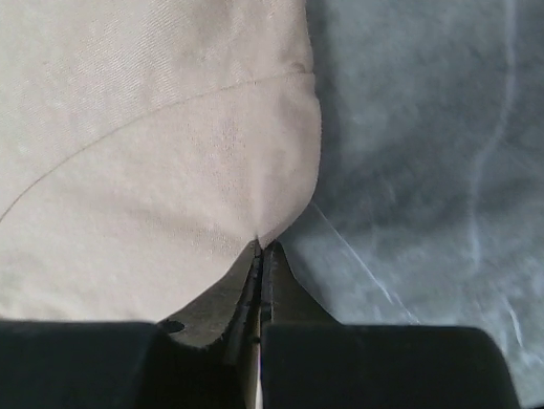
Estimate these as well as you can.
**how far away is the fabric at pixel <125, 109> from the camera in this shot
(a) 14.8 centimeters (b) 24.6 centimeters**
a

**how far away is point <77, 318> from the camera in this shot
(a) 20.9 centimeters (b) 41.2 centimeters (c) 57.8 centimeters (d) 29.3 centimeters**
a

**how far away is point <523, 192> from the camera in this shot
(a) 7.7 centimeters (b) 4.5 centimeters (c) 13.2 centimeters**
c

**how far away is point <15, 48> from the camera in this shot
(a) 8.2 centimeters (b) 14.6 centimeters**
b

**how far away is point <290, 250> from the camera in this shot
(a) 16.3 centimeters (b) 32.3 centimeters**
a

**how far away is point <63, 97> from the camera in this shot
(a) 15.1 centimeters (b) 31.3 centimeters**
a

